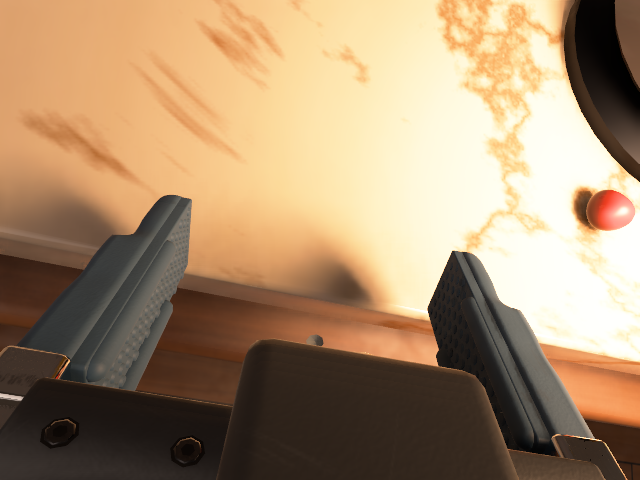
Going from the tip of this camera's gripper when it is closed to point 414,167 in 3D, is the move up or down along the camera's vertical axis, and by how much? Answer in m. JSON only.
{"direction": "up", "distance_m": 0.040}

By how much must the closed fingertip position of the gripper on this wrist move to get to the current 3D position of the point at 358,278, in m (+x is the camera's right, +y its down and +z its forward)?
(0.017, 0.010, 0.027)

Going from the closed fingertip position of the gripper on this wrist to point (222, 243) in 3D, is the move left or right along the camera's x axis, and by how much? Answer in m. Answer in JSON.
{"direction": "left", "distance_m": 0.038}

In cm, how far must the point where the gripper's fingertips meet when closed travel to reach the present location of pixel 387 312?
4.8

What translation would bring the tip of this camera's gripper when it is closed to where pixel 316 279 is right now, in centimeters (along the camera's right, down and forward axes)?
(-0.1, 1.0, 2.3)

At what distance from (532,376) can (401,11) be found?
7.70 inches

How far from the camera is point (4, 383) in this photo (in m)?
0.075

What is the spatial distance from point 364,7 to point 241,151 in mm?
105

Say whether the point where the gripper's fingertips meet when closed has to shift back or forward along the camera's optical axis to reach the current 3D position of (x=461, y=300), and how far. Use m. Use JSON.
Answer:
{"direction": "back", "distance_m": 0.018}

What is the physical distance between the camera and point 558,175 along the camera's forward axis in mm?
225

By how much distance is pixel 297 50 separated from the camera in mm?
207

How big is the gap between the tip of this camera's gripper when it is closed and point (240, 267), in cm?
3.6

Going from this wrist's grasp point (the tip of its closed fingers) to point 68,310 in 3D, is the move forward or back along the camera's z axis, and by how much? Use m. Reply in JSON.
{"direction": "back", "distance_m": 0.065}

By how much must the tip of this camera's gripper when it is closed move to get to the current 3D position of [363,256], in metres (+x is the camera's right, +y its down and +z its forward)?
(0.020, 0.001, 0.030)

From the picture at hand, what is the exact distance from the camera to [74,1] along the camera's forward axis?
18.7 centimetres

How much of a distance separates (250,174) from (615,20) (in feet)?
0.675

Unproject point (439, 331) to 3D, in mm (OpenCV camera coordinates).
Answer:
(41, 31, 151)

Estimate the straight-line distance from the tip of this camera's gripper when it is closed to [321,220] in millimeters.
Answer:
34

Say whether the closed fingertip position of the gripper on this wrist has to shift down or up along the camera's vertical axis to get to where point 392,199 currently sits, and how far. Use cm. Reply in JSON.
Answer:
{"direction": "up", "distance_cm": 2.5}

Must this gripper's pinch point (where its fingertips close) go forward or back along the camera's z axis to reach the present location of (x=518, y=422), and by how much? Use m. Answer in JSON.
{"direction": "back", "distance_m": 0.063}
